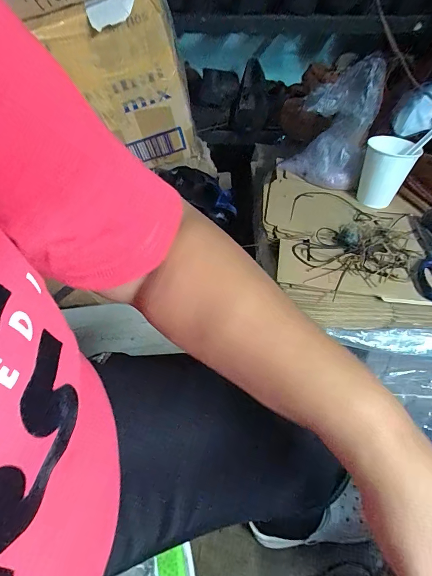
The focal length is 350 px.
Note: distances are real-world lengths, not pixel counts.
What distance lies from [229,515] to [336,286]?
26.4 centimetres

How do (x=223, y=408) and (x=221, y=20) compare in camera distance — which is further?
(x=221, y=20)

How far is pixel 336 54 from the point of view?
84.2 centimetres

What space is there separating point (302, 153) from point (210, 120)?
311 millimetres

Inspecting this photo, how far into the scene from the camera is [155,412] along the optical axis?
14.17 inches

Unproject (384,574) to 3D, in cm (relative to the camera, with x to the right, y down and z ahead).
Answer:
(27.6, 47.0, 57.0)

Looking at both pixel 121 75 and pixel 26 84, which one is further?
pixel 121 75

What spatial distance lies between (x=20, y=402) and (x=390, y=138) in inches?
22.25

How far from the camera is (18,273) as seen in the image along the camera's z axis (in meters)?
0.163

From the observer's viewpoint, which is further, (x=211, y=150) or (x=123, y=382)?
(x=211, y=150)

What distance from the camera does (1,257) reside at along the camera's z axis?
0.155m

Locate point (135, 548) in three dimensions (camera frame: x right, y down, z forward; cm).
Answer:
(-7.4, 23.8, 31.8)

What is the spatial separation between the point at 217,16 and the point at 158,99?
42.8cm

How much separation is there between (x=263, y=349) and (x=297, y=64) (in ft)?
3.506

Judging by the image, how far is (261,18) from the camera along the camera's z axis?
71.2 centimetres

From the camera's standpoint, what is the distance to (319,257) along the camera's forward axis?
1.431 feet

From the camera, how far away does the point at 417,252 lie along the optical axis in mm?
446

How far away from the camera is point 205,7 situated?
746 millimetres

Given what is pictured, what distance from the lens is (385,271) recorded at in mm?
420

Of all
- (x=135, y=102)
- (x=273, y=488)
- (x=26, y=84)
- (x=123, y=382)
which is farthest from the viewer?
(x=135, y=102)

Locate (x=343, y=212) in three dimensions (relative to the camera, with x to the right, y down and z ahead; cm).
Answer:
(19.1, -11.4, 52.1)

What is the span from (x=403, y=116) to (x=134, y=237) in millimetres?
534

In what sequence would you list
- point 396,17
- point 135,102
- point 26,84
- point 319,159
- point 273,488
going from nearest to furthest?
point 26,84, point 273,488, point 135,102, point 319,159, point 396,17
